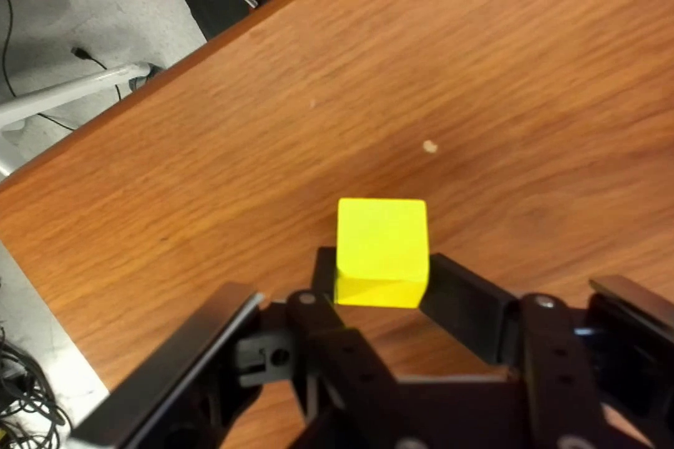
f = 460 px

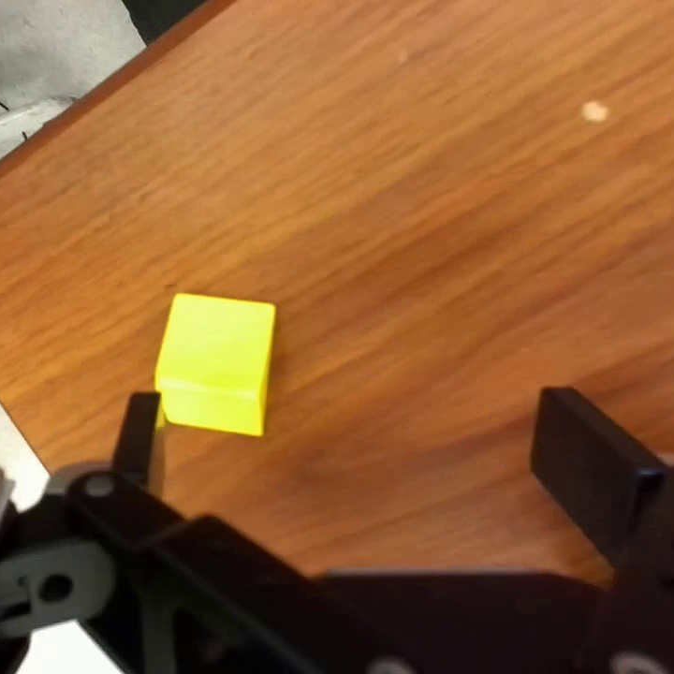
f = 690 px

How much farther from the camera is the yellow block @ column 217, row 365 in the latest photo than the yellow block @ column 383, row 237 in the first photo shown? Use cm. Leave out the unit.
3.5
